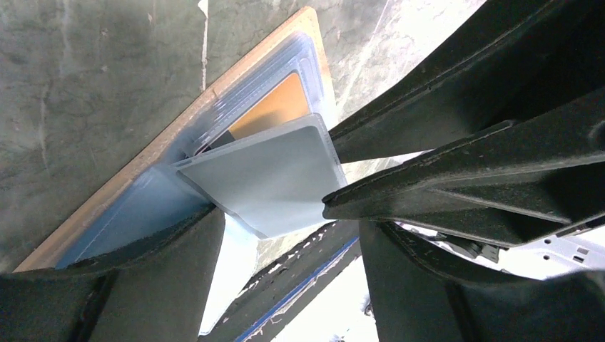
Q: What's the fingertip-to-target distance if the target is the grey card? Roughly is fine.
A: ~0.03 m.
